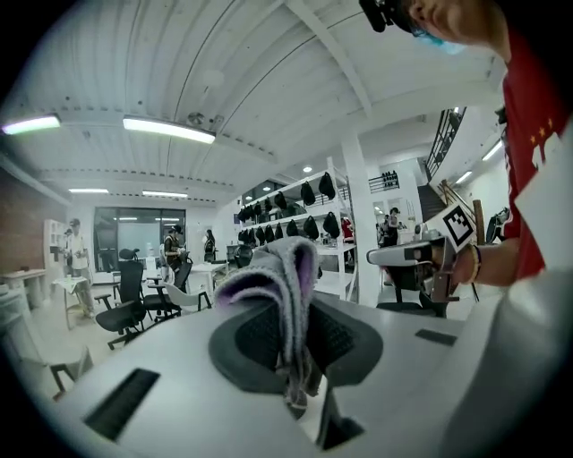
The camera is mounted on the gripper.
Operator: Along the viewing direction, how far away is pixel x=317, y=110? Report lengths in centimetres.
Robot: 157.0
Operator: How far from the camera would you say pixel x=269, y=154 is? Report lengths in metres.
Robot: 2.625
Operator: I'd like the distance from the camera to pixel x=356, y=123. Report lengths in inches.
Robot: 61.6
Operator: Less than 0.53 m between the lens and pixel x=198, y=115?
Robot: No
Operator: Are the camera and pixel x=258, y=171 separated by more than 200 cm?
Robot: Yes
